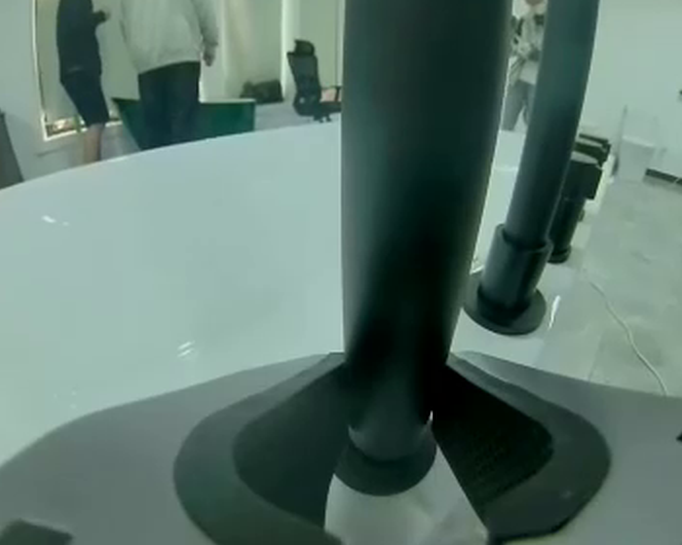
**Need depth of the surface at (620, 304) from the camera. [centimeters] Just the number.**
90.3

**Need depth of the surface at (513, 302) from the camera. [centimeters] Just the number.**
16.8

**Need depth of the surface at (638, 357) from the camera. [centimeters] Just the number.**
71.0

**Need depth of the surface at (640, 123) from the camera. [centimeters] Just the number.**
207.6

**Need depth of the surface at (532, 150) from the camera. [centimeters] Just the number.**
12.2

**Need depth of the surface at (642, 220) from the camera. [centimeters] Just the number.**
143.7

